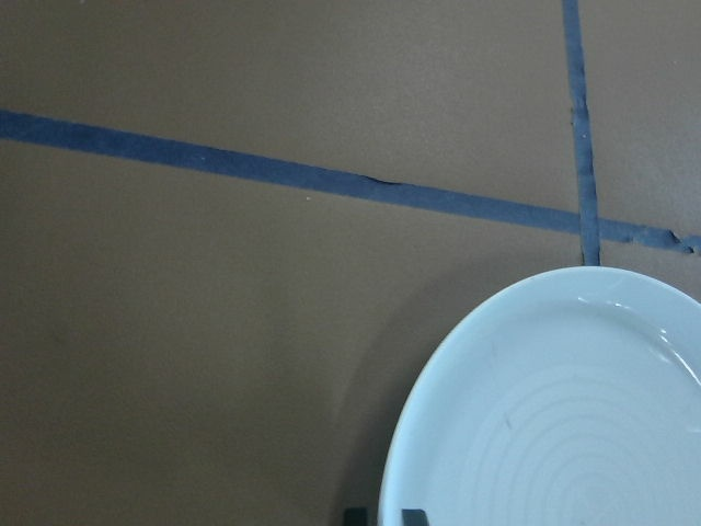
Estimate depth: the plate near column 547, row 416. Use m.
0.192 metres.
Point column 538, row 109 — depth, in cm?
23.1 centimetres.
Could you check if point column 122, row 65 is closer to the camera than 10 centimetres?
Nope.
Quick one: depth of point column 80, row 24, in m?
0.178 metres.
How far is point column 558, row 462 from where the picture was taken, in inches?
7.5 inches.
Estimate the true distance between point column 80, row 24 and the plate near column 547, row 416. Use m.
0.221 metres.
